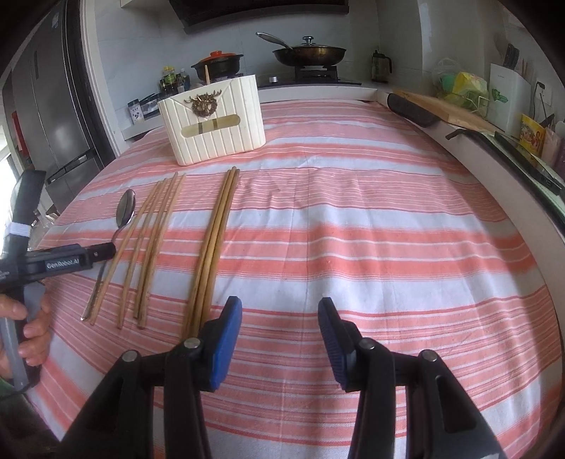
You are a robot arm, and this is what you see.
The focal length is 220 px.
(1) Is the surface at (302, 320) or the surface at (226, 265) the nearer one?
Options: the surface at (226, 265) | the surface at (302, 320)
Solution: the surface at (302, 320)
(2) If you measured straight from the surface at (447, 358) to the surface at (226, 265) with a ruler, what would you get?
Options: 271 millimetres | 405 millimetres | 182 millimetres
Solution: 182 millimetres
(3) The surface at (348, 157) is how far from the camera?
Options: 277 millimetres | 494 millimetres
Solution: 277 millimetres
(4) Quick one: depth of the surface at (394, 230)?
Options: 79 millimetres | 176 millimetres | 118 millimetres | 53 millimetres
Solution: 176 millimetres
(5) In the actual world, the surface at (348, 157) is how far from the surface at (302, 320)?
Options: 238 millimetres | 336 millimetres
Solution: 238 millimetres
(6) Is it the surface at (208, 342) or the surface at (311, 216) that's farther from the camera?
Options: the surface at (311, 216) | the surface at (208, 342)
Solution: the surface at (311, 216)
